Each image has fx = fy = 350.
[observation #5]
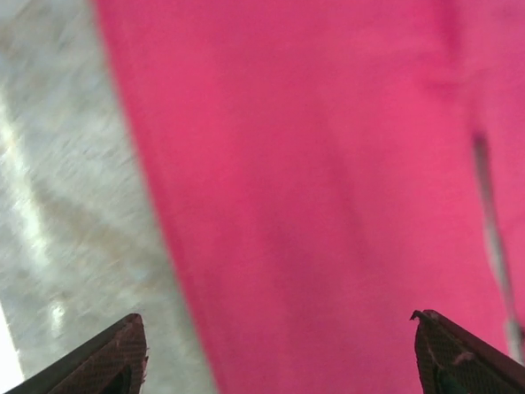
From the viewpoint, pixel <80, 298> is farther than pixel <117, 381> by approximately 78 mm.
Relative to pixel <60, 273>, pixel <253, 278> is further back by 31 mm.
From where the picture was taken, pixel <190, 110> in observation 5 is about 181 mm away.
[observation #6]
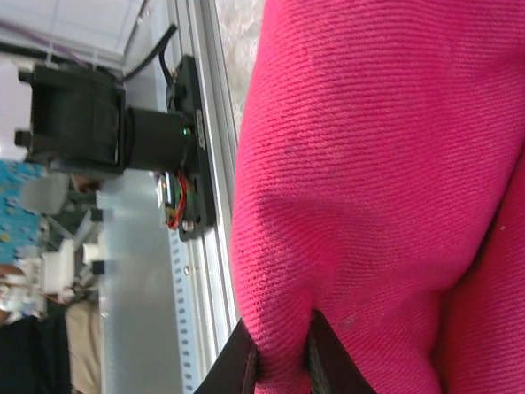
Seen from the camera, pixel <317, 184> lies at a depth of 79 mm.
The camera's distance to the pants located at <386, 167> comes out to 85 mm.
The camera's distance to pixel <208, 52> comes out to 372 mm.
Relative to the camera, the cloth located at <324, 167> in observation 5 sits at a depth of 206 mm.
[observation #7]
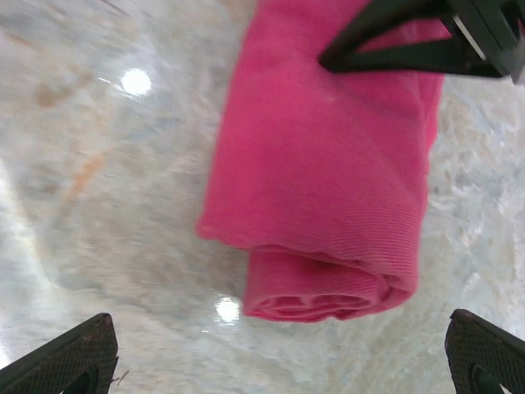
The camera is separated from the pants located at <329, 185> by 145 mm.
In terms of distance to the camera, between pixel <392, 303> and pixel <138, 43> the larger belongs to pixel <138, 43>.
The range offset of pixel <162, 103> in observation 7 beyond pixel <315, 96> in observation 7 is 35 mm.
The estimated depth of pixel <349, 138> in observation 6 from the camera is 80 mm.
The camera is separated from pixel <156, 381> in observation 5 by 169 mm.
